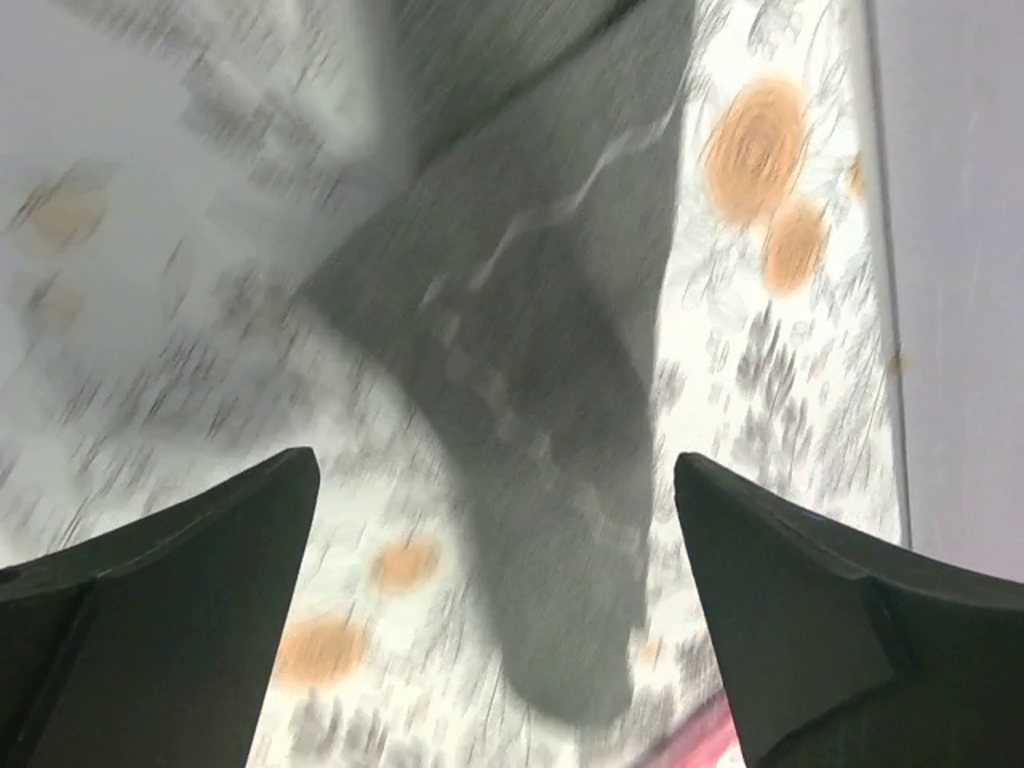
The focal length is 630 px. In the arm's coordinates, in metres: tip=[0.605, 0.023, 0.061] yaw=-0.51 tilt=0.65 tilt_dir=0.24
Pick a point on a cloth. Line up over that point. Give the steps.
Cloth: pixel (496, 608)
Where the gripper would land: (440, 411)
Gap right in the picture ≈ 0.019 m
Gap up in the picture ≈ -0.085 m
Picture right, in the arm's axes = (cos(yaw), sin(yaw)) = (cos(-0.51), sin(-0.51)) = (0.873, -0.488)
Picture up, in the arm's axes = (-sin(yaw), cos(yaw)) = (0.488, 0.873)
Move = gap right × picture right + gap up × picture up = 0.019 × (0.873, -0.488) + (-0.085) × (0.488, 0.873) = (-0.025, -0.083) m
Goal = tip + move = (0.605, 0.023) + (-0.025, -0.083) = (0.580, -0.060) m
Length of the move = √((-0.025)² + (-0.083)²) = 0.087 m
Lined up already (within 0.02 m)? 0.087 ≥ 0.02, so no
